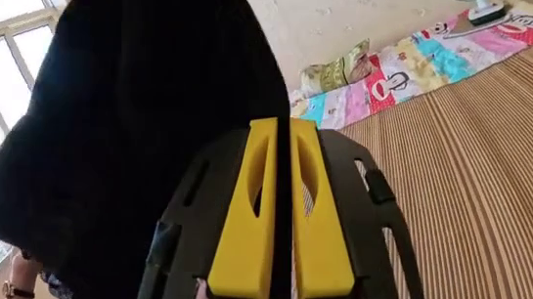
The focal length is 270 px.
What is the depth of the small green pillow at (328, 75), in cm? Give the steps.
True span: about 38.3 cm
Opposite edges: (301, 89), (368, 57)
Span in the image = sqrt((368 - 301)^2 + (89 - 57)^2) = 74 px
Distance from the camera = focal length * true span / span in the image = 270 * 38.3 / 74 = 139.7 cm
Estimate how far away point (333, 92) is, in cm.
133.6
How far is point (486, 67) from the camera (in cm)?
71.5
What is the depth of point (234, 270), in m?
0.062
